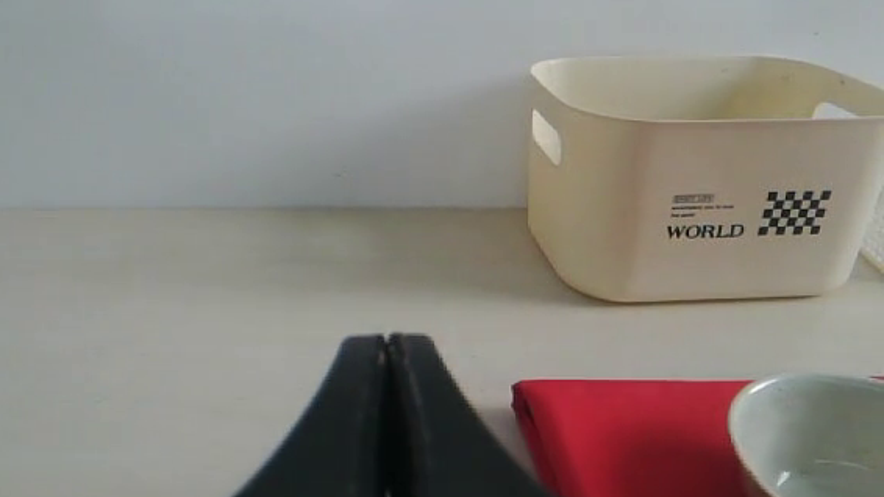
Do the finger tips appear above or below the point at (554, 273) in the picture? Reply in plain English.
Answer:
In the picture, the finger tips are below the point at (554, 273).
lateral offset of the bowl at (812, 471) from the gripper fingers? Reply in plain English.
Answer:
18.9 centimeters right, more or less.
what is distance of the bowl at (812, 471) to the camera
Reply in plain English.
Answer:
Maybe 34.3 centimeters.
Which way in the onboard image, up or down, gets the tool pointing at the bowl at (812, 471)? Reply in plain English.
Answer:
The answer is down.
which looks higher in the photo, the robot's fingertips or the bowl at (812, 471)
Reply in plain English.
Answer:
In the photo, the robot's fingertips appear higher than the bowl at (812, 471).
